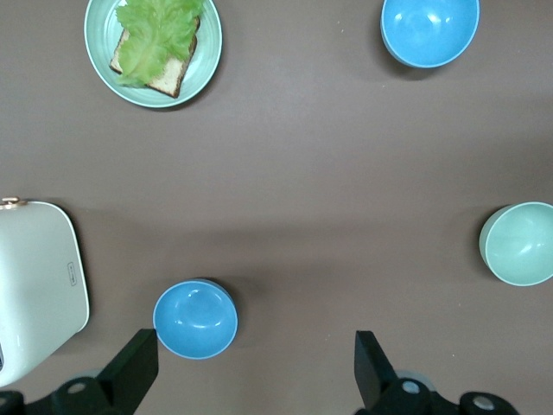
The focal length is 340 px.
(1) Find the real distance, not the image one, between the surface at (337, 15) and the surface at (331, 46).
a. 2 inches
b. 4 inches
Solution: a
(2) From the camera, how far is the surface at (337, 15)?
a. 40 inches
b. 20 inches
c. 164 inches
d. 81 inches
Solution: b
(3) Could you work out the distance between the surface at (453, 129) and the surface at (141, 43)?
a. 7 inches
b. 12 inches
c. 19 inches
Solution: c
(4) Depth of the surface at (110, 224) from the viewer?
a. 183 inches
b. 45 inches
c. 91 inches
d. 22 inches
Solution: d
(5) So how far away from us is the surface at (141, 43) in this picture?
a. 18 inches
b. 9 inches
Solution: a
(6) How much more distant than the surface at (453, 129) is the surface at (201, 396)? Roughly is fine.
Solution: 4 inches.
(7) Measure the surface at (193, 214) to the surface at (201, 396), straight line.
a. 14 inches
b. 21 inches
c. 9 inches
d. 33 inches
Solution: a
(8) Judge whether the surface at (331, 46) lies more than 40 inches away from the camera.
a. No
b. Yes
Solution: a
